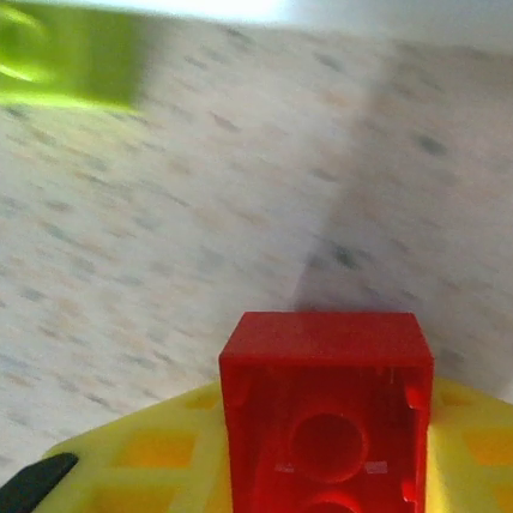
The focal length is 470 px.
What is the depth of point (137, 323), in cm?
9.8
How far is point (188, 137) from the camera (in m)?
0.091
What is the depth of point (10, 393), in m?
0.104
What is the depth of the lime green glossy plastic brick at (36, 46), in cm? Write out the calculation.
True size ≈ 1.4 cm
Edge pixels: (31, 102), (40, 5)
Apparent size = √((40 − 31)² + (102 − 5)²) = 97 px
Distance from the camera = focal length × true size / apparent size = 470 × 1.4 / 97 = 6.8 cm
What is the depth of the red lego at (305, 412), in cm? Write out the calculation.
True size ≈ 3.1 cm
Edge pixels: (225, 412), (428, 412)
Apparent size = 428 − 225 = 203 px
Distance from the camera = focal length × true size / apparent size = 470 × 3.1 / 203 = 7.2 cm
